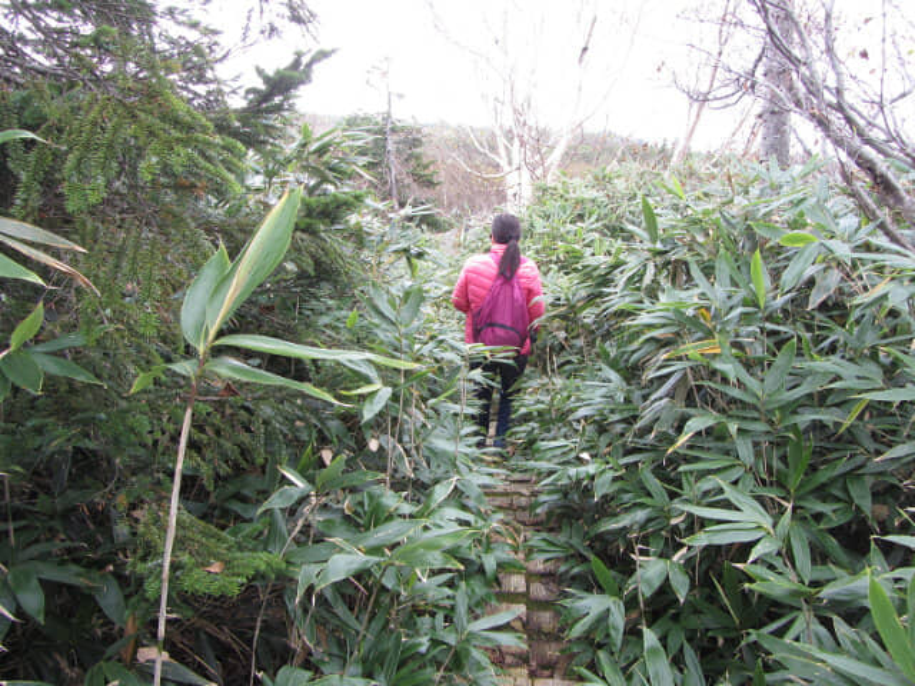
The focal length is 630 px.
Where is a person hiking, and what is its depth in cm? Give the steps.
Location: (478, 295)
Opposite edges: (498, 446), (501, 215)
Size in pixels = sqrt((501 - 498)^2 + (446 - 215)^2) = 231 px
Actual size ≈ 151.9 cm
Depth = focal length * actual size / size in pixels = 630 * 151.9 / 231 = 414.3 cm
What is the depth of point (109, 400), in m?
1.612
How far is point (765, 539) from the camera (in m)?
1.988
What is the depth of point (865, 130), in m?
2.647
